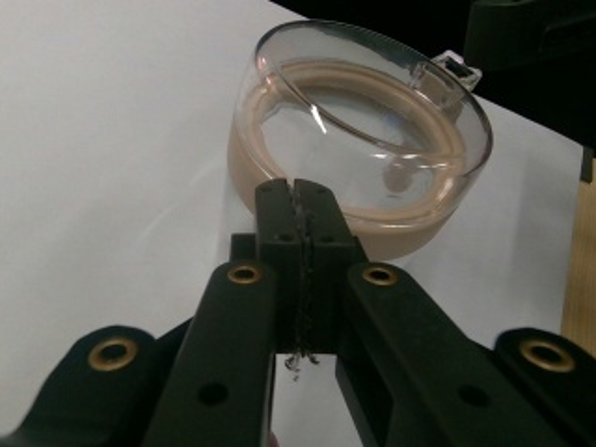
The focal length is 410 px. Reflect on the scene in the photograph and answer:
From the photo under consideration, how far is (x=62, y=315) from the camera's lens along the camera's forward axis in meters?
0.170

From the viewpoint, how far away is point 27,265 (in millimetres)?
179

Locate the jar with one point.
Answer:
(362, 140)

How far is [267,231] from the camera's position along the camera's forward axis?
8.9 cm

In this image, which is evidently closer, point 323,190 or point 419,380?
point 419,380

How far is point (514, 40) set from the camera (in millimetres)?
159

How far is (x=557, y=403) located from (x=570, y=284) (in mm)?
253

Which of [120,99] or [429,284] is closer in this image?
[429,284]

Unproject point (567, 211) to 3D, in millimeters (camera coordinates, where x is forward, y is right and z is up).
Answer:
(287, 180, 8)

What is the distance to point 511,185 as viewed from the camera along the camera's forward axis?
0.289 meters

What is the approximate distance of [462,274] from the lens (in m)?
0.234

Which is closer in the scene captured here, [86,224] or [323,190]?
[323,190]

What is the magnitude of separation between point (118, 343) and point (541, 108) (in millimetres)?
1482

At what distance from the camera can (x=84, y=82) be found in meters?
0.257

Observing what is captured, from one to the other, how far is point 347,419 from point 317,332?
106mm

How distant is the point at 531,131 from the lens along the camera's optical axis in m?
0.330

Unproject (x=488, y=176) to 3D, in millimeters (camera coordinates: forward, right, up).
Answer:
(288, 130, 33)
